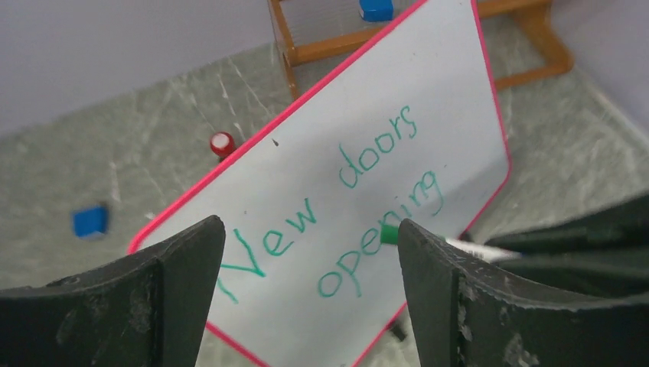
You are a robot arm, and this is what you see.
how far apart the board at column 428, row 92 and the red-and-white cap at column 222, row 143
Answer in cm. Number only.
29.4
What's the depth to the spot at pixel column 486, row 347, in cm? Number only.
6.8
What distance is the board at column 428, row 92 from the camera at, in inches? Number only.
13.9
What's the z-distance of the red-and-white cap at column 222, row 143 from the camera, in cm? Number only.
48.2
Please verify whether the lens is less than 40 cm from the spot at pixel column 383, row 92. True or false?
true
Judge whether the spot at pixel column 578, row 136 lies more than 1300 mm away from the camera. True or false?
false
